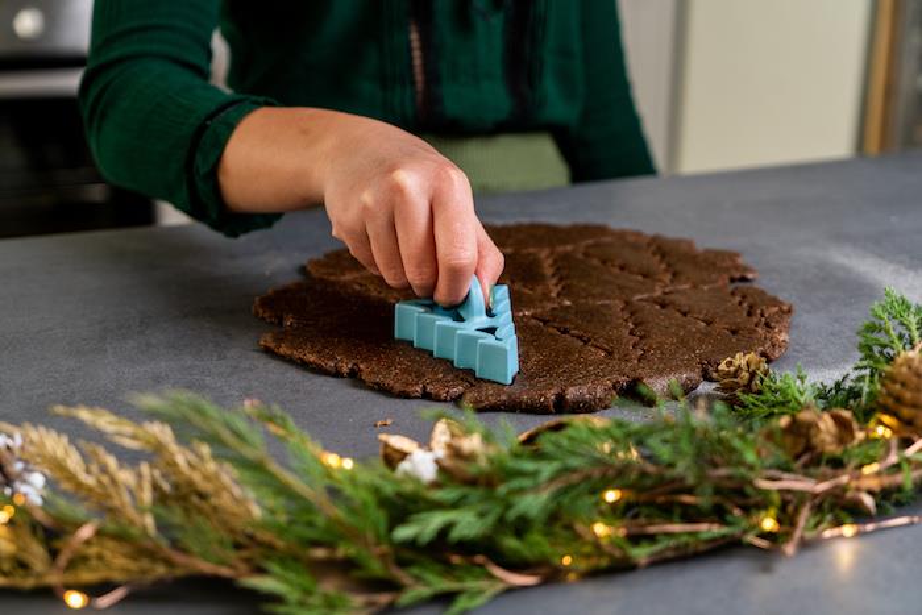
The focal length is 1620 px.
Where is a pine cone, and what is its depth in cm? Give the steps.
Position in the image: (818, 431)
Edges: (781, 433), (860, 428)
Apparent span = sqrt((860 - 781)^2 + (433 - 428)^2) = 79 px
Real span: about 3.8 cm
Distance from the camera = focal length * real span / apparent span = 1620 * 3.8 / 79 = 77.9 cm
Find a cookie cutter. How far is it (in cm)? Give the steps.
Position in the image: (465, 332)
Edges: (394, 312), (518, 347)
Apparent span = sqrt((518 - 394)^2 + (347 - 312)^2) = 129 px
Real span: about 7.7 cm
Distance from the camera = focal length * real span / apparent span = 1620 * 7.7 / 129 = 96.7 cm
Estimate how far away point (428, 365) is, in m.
0.97
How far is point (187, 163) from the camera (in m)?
1.19
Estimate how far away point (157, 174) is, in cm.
122.3
